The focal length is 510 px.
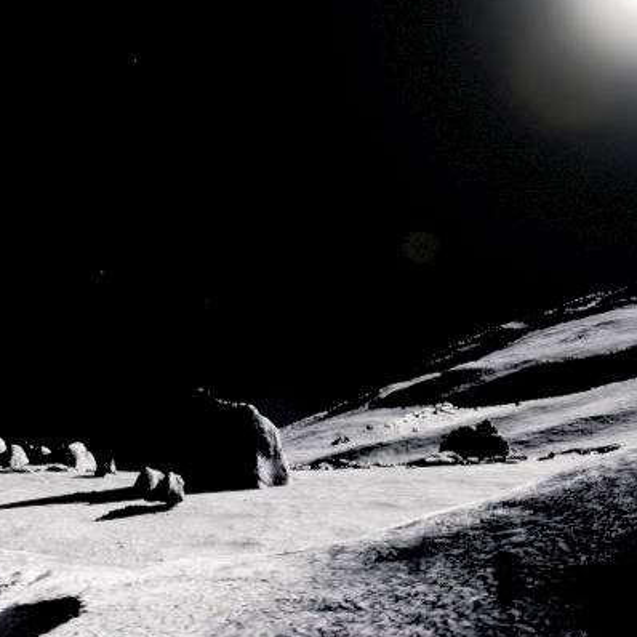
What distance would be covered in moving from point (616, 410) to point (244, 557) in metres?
68.2

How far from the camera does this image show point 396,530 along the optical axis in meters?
3.49

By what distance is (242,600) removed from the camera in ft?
9.17

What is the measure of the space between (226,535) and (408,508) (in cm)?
308

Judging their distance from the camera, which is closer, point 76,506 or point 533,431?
point 76,506

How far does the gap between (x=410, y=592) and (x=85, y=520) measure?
7836 millimetres

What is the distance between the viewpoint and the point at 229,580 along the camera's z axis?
10.2ft

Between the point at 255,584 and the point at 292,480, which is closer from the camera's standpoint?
the point at 255,584

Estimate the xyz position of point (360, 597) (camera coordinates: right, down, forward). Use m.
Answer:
(0.24, 1.50, 2.69)

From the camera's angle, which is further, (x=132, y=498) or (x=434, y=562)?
(x=132, y=498)

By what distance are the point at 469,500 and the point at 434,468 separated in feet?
29.1

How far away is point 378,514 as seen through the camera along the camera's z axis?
8.11 meters

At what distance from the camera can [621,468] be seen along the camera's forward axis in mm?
3081

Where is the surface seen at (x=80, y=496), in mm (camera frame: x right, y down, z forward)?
(-5215, 4033, 11805)

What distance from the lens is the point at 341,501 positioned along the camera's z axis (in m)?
9.73

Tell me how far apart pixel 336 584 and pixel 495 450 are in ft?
90.7

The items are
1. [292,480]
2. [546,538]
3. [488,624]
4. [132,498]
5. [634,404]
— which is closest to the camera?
[488,624]

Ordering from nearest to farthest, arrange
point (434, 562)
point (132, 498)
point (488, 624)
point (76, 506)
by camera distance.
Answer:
point (488, 624) < point (434, 562) < point (76, 506) < point (132, 498)

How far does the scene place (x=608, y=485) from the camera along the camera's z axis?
292cm

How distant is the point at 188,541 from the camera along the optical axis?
7.12 meters

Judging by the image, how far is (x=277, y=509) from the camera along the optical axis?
923cm

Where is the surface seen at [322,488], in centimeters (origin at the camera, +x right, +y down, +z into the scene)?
(15, 416, 1227)

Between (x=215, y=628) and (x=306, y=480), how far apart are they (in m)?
12.7
